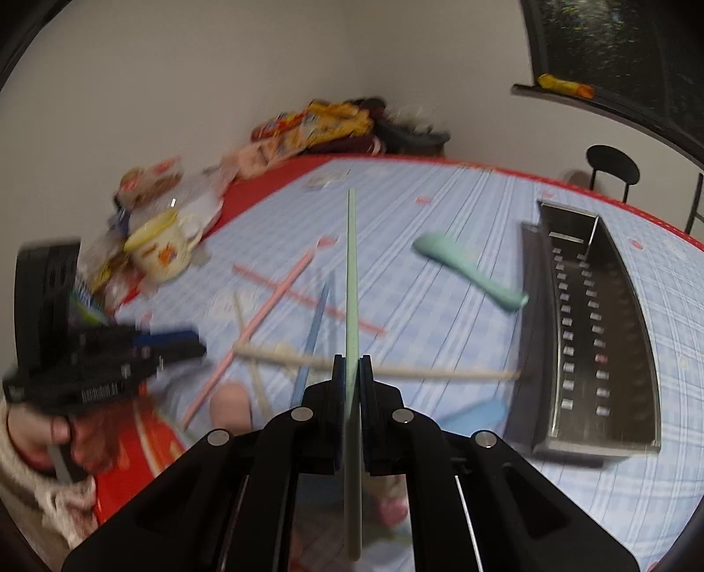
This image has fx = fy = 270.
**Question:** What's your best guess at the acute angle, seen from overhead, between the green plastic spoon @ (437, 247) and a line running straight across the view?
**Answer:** 59 degrees

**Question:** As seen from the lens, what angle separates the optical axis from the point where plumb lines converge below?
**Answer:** 49 degrees

